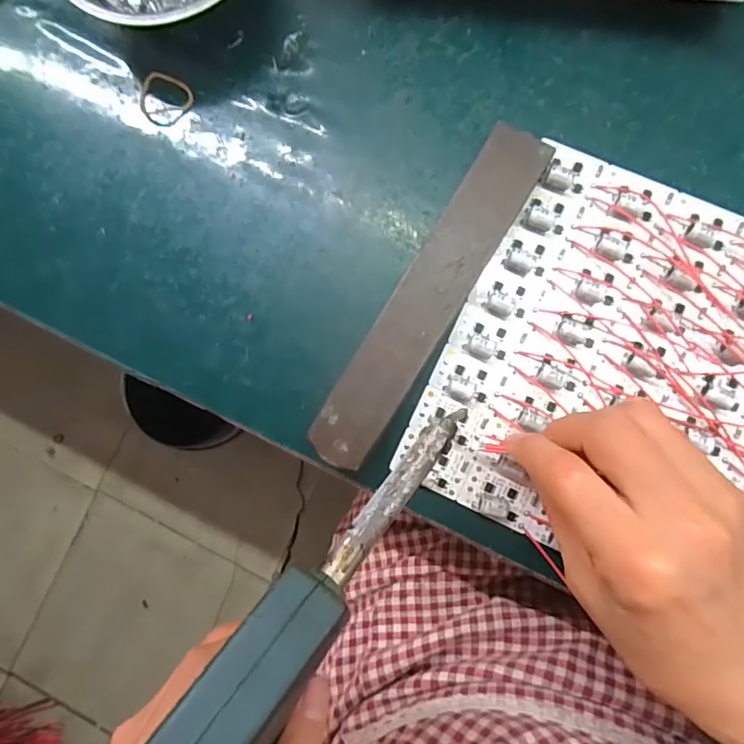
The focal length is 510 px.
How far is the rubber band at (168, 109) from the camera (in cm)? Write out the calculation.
Opposite edges: (162, 72), (162, 127)
Physical span ≈ 3.3 cm
Span in the image = 127 - 72 = 55 px
Depth = focal length · physical span / span in the image = 510 · 3.3 / 55 = 30.6 cm
